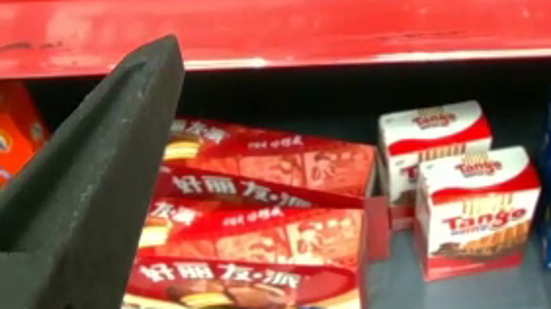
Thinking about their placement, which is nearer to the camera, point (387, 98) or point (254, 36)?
point (254, 36)

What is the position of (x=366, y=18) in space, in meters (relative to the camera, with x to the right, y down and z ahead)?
(0.045, -0.068, 0.314)

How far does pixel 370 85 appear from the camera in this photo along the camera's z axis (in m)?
0.715

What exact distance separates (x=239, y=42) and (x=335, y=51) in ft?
0.158

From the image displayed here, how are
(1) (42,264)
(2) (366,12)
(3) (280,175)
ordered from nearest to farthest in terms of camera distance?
1. (1) (42,264)
2. (2) (366,12)
3. (3) (280,175)

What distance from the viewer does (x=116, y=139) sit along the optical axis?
9.7cm

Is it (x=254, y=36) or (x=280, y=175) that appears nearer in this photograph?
(x=254, y=36)

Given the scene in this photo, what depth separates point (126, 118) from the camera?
0.332ft

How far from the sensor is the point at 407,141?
0.566 m

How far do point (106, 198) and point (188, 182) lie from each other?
1.731 feet

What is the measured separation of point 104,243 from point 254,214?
0.468 meters

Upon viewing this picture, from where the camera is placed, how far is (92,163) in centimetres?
9.4

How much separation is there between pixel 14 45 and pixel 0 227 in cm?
26.4

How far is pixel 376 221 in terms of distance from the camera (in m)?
0.584

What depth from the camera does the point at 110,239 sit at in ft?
0.311

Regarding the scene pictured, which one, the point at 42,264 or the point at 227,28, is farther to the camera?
the point at 227,28

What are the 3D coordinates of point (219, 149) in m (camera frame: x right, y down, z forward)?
(-0.049, -0.006, 0.611)

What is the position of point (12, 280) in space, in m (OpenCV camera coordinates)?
(-0.028, 0.013, 0.078)

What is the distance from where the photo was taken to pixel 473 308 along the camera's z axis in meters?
0.569

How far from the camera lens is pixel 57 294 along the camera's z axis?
0.264 ft

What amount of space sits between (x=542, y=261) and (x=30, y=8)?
47.5 cm

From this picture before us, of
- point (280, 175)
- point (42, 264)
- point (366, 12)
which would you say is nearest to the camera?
point (42, 264)
